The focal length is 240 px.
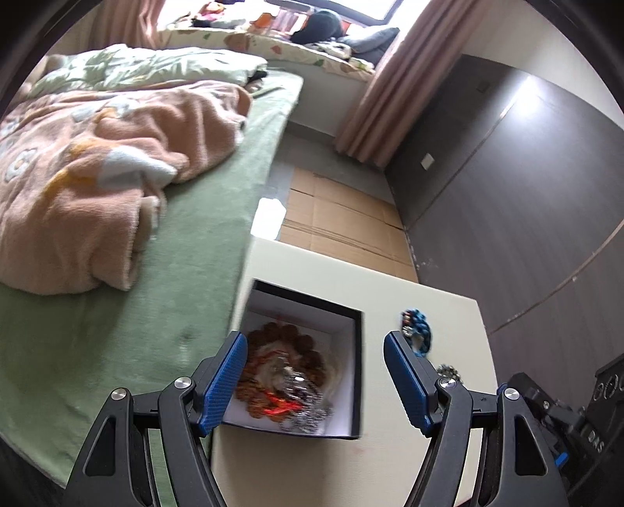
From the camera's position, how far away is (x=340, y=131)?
1.43 metres

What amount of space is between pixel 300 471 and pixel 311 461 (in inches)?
0.58

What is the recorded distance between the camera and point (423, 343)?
29.2 cm

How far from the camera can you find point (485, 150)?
775 millimetres

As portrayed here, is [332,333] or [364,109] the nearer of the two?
[332,333]

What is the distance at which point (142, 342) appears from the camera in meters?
0.17

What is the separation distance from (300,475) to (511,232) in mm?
919

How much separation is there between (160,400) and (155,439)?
0.461 feet

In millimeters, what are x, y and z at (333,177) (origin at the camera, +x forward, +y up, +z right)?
(1358, 561, 118)

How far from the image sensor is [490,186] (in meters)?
0.75

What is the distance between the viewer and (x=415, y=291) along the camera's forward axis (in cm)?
35.4

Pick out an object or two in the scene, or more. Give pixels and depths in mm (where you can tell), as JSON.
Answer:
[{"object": "open black box", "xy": [353, 371], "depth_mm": 191}, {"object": "brown bead bracelet", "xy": [289, 343]}, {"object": "tabletop", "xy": [390, 296], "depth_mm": 326}]

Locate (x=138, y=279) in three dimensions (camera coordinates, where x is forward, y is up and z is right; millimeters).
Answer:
(201, -9, -182)

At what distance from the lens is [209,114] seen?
1.025 feet

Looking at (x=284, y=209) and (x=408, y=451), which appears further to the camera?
(x=284, y=209)

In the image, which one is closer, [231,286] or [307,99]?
[231,286]

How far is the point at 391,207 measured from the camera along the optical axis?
1417mm

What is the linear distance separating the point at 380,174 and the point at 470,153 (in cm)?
85.3
